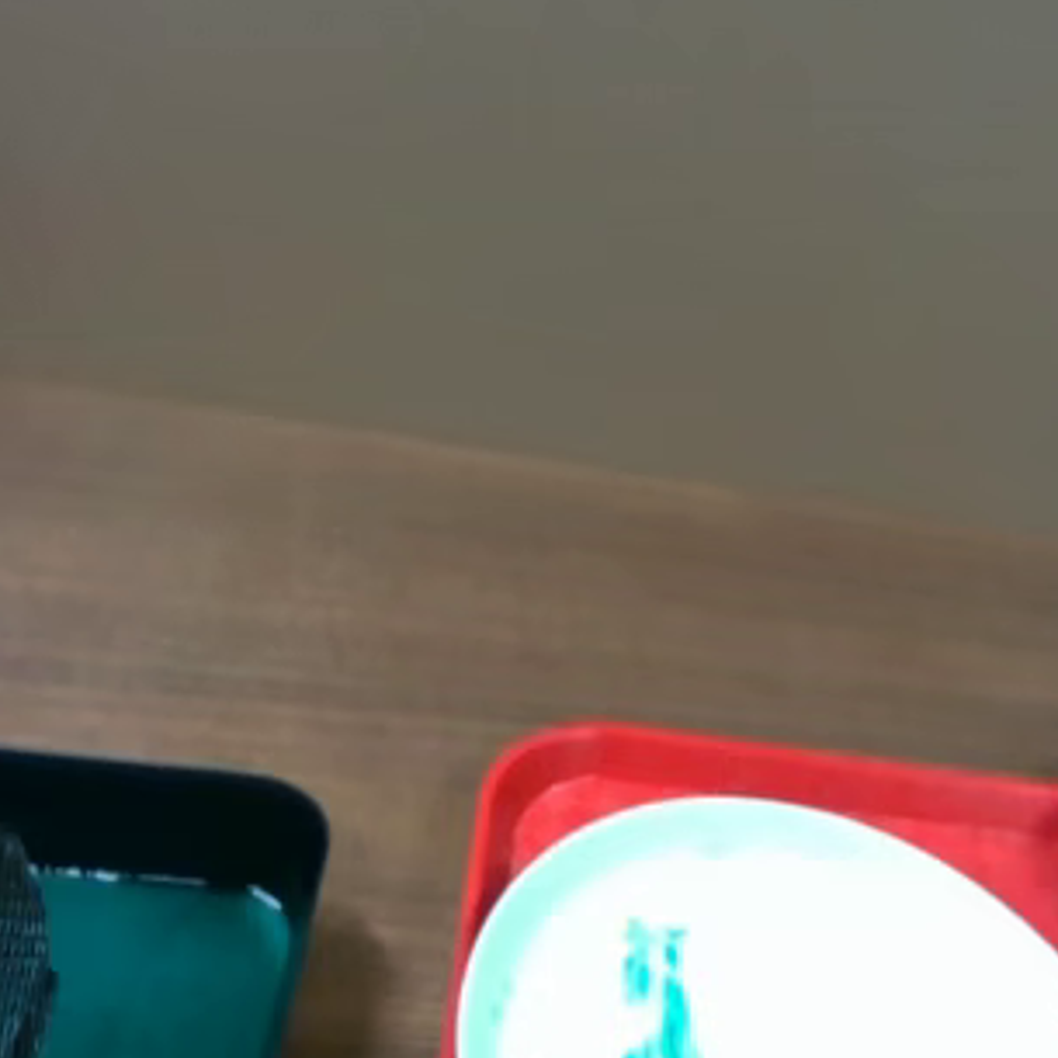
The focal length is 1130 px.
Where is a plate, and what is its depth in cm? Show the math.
Position in the image: (740, 959)
Edges: (473, 953), (1052, 953)
Span in the image = 1052 - 473 = 579 px
Real span ≈ 17.4 cm
Depth = focal length · real span / span in the image = 1130 · 17.4 / 579 = 34.0 cm
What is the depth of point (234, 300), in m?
0.595
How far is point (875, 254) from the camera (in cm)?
59.0
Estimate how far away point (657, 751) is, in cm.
40.5
